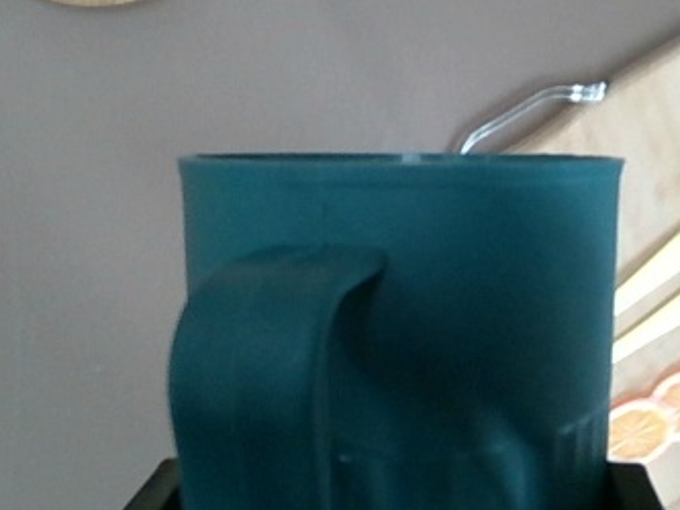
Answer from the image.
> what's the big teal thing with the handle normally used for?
holding drinks
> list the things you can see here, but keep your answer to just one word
mug
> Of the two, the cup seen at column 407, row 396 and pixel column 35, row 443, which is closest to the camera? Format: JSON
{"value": "cup seen at column 407, row 396"}
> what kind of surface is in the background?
it's a plain, smooth grey surface.
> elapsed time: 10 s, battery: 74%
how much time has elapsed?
10 seconds have elapsed.
